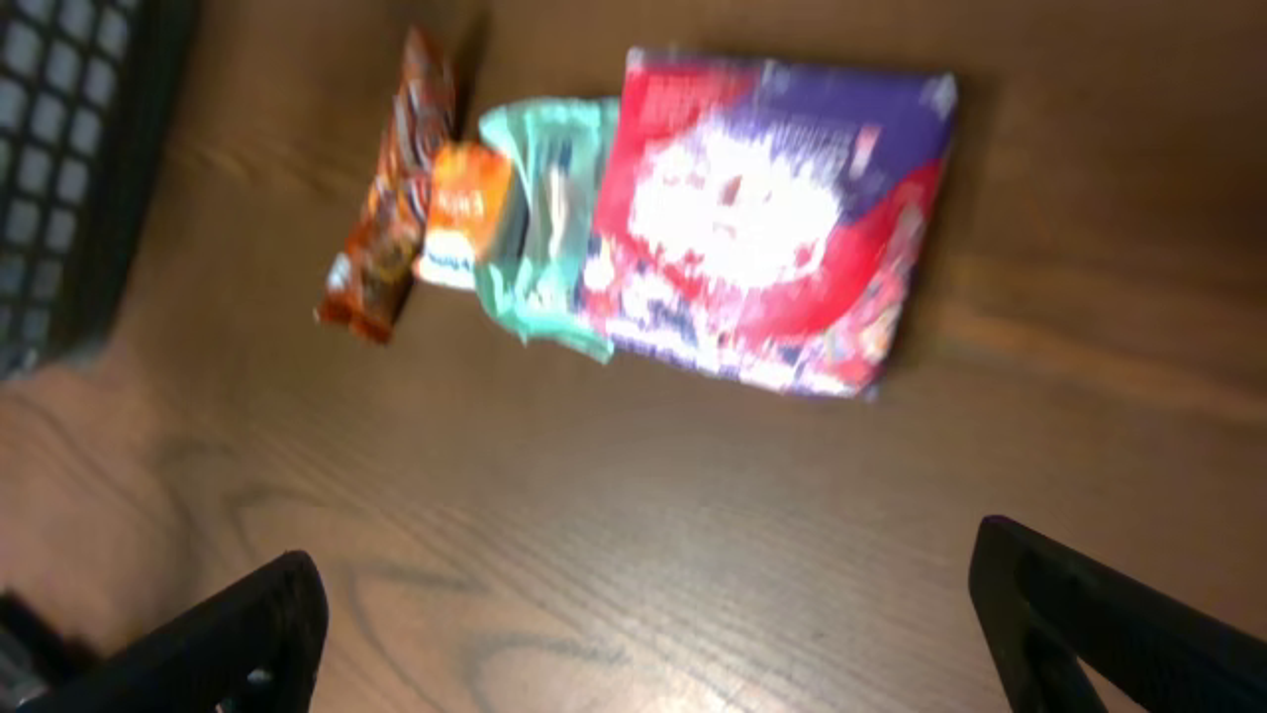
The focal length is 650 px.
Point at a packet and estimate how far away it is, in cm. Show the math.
Position in the image: (367, 280)
Edge pixels: (352, 329), (443, 59)
Span in the image = sqrt((443 - 352)**2 + (329 - 59)**2) = 285 px
Physical span ~ 15.8 cm
Depth = focal length * physical span / span in the image = 650 * 15.8 / 285 = 36.0 cm
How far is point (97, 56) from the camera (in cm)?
44.3
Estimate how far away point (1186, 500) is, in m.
0.227
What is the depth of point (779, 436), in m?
0.287
